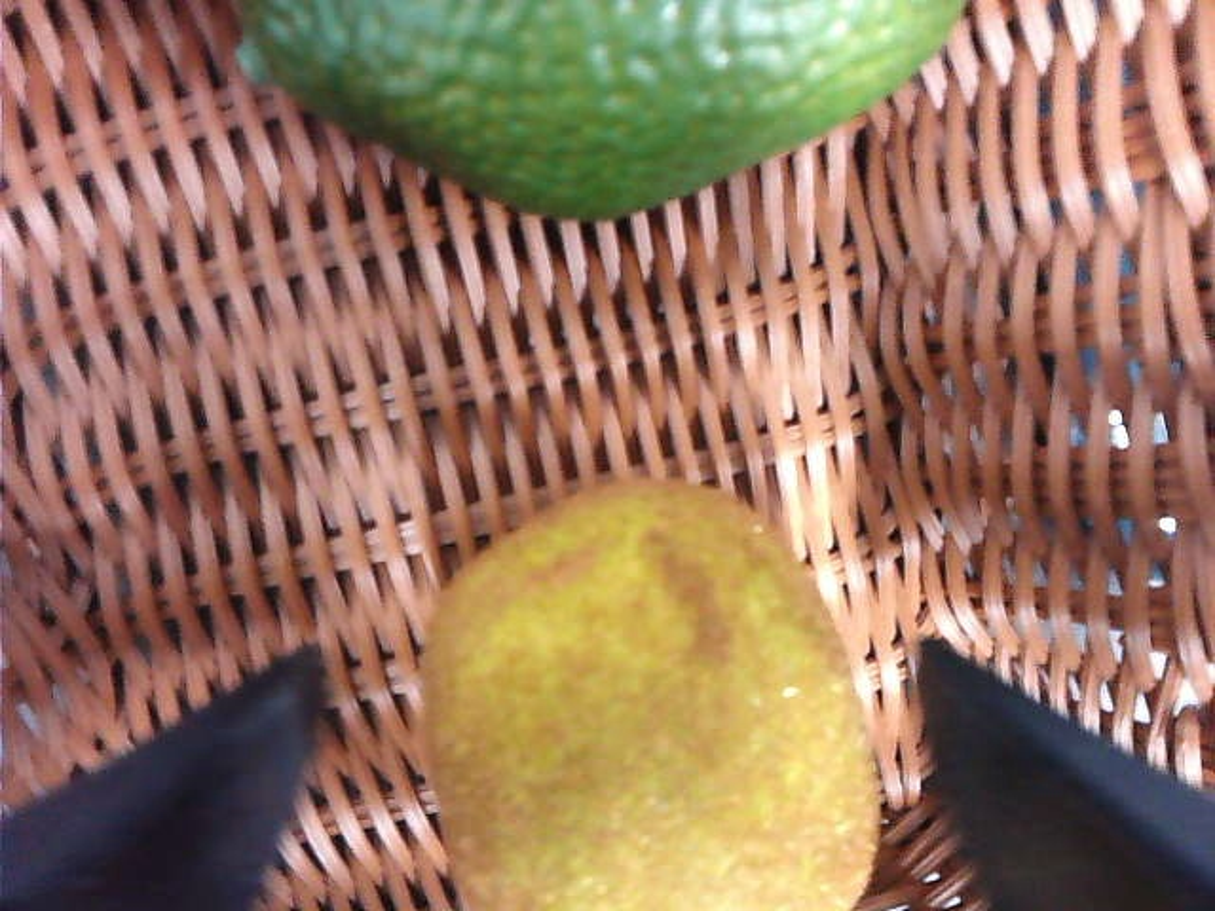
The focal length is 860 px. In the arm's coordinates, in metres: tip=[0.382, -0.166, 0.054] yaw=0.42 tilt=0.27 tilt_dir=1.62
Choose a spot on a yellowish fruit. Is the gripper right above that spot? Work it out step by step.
Yellowish fruit: pixel (646, 706)
Where the gripper would land: (629, 663)
Error right in the image ≈ -0.001 m
Error up in the image ≈ 0.005 m (measured parallel to the ground, though from here the point appears below the landing spot)
Image right, in the arm's axes = (cos(yaw), sin(yaw)) = (cos(0.42), sin(0.42)) = (0.913, 0.408)
Image up, in the arm's axes = (-sin(yaw), cos(yaw)) = (-0.408, 0.913)
Move = error right × image right + error up × image up = -0.001 × (0.913, 0.408) + 0.005 × (-0.408, 0.913) = (-0.003, 0.004) m
Target = tip + move = (0.382, -0.166) + (-0.003, 0.004) = (0.379, -0.162) m
Distance to move = √((-0.003)² + 0.004²) = 0.005 m
Lined up (within 0.02 m)? 0.005 < 0.02, so yes
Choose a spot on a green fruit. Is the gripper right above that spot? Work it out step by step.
Green fruit: pixel (598, 86)
Where the gripper would land: (629, 663)
Error right in the image ≈ -0.006 m
Error up in the image ≈ 0.070 m
Image right, in the arm's axes = (cos(yaw), sin(yaw)) = (cos(0.42), sin(0.42)) = (0.913, 0.408)
Image up, in the arm's axes = (-sin(yaw), cos(yaw)) = (-0.408, 0.913)
Move = error right × image right + error up × image up = -0.006 × (0.913, 0.408) + 0.070 × (-0.408, 0.913) = (-0.034, 0.061) m
Target = tip + move = (0.382, -0.166) + (-0.034, 0.061) = (0.348, -0.105) m
Distance to move = √((-0.034)² + 0.061²) = 0.070 m
Lined up (within 0.02 m)? 0.070 ≥ 0.02, so no
